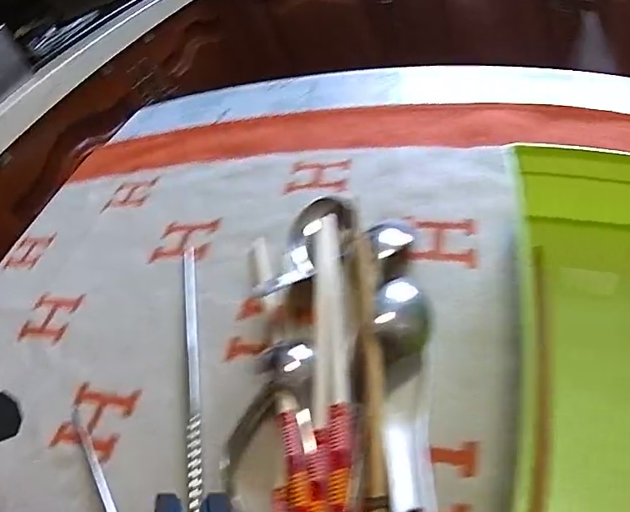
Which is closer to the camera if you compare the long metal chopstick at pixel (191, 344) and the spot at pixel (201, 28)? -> the long metal chopstick at pixel (191, 344)
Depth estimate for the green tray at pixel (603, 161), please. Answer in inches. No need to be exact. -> approximately 10 inches
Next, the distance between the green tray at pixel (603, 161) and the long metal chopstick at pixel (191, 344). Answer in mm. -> approximately 265 millimetres
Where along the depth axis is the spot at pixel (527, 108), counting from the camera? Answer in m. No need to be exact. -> approximately 0.40 metres
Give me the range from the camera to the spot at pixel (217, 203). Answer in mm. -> approximately 385 millimetres
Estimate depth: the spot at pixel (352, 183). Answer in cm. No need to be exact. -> approximately 36 centimetres
